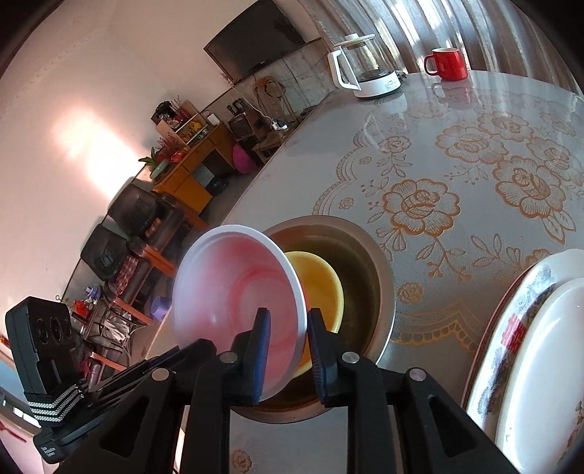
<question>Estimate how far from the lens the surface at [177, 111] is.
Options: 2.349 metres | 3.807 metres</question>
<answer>2.349 metres</answer>
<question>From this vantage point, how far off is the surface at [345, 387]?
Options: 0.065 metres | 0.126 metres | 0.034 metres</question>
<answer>0.065 metres</answer>
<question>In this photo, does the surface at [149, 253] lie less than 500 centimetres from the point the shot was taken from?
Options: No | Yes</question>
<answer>Yes</answer>
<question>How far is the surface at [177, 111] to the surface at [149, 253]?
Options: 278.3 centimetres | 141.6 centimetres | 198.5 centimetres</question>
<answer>198.5 centimetres</answer>
